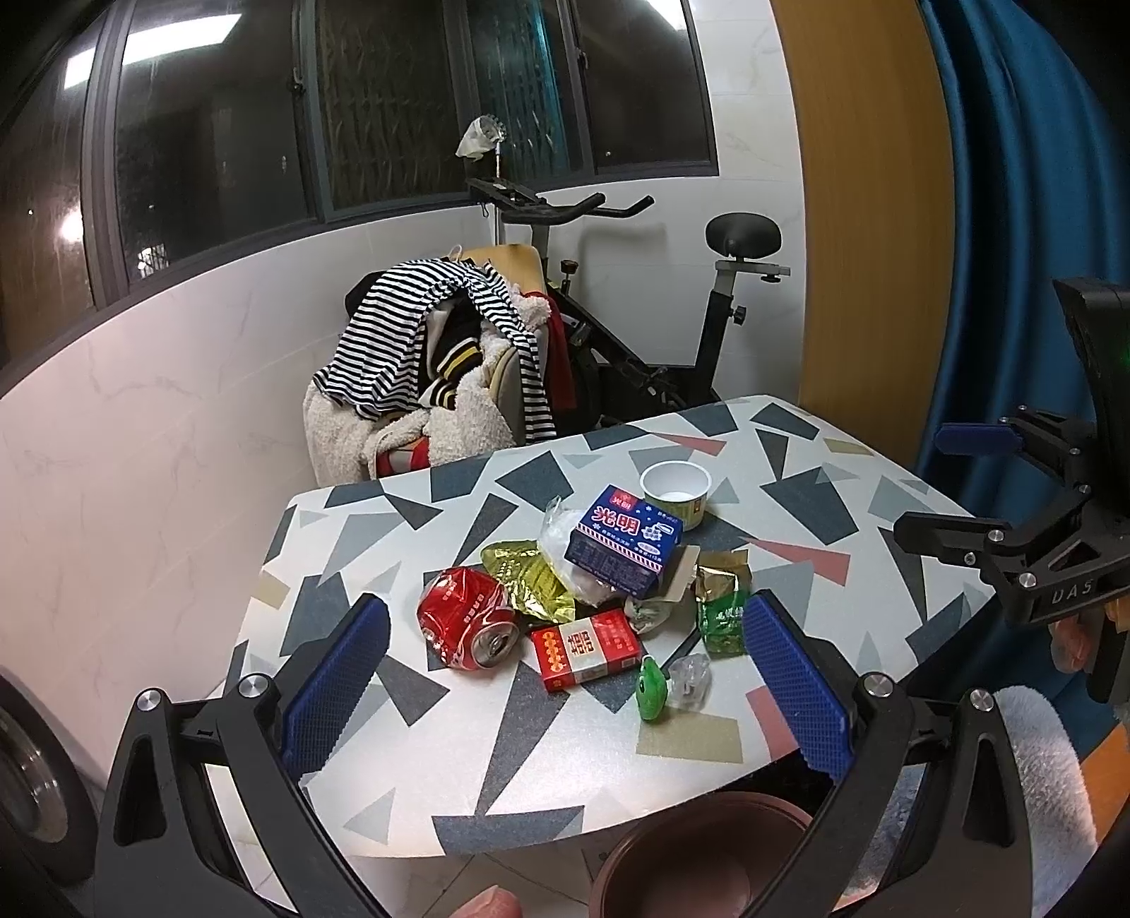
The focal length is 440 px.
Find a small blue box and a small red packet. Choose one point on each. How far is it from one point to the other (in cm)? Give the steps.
Small blue box: pixel (626, 540), depth ≈ 37.4 cm
Small red packet: pixel (590, 648), depth ≈ 36.0 cm
Offset in the image plane ≈ 10.0 cm
Depth offset = 37.4 − 36.0 = 1.4 cm
Total distance = √(offset in the image plane² + depth offset²) = √(10.0² + 1.4²) = 10.1 cm
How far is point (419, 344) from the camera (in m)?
0.905
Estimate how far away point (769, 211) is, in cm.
103.8
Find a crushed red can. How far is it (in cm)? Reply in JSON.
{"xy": [465, 616], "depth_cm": 37.5}
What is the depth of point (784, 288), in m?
1.142
